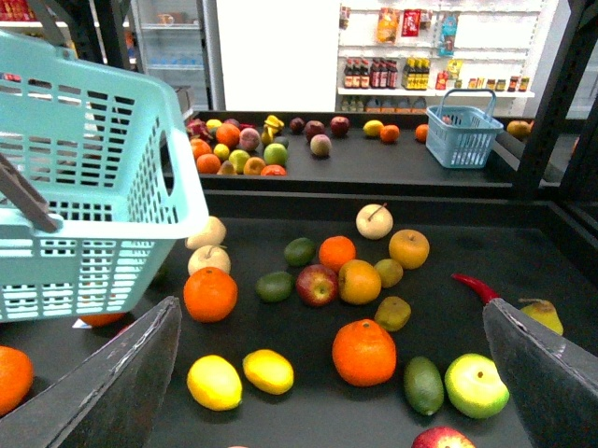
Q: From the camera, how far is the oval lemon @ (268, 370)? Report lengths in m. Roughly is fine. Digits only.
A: 0.54
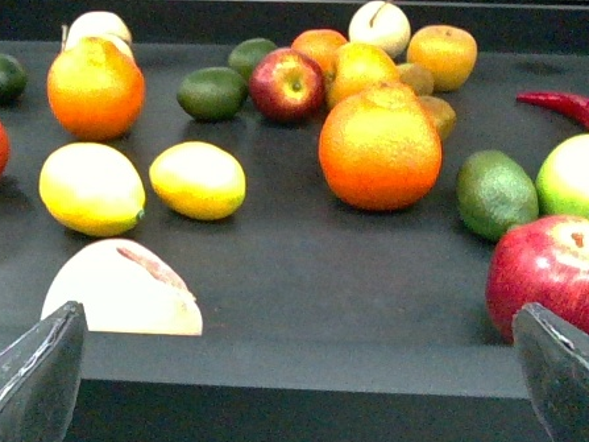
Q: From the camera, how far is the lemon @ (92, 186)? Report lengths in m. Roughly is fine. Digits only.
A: 0.37
